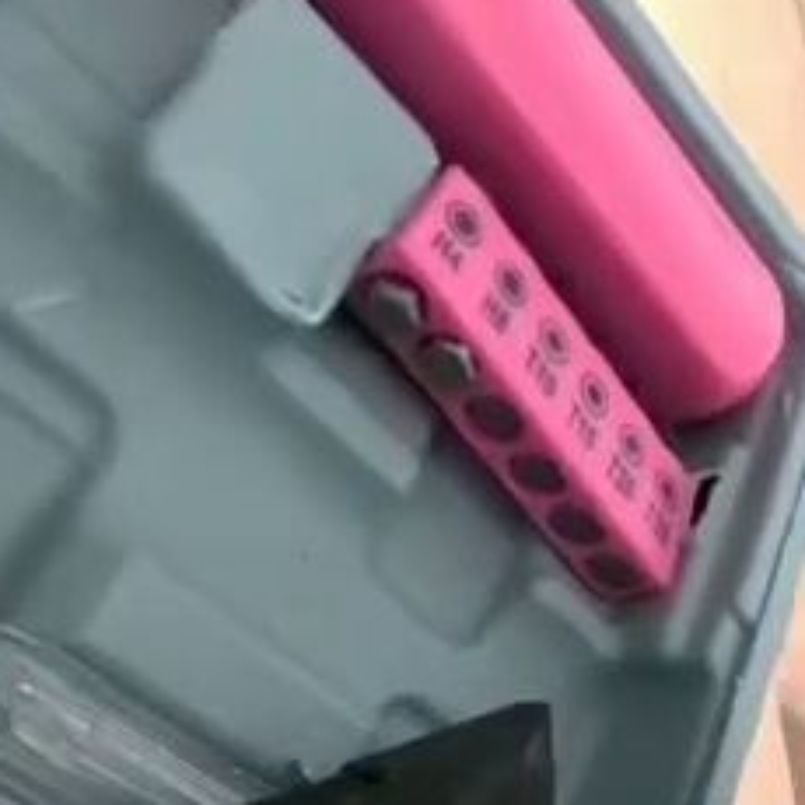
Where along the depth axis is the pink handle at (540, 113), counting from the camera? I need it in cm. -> 12 centimeters
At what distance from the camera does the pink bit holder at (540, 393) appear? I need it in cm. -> 12 centimeters
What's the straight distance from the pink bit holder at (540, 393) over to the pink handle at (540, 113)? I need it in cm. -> 3 centimeters
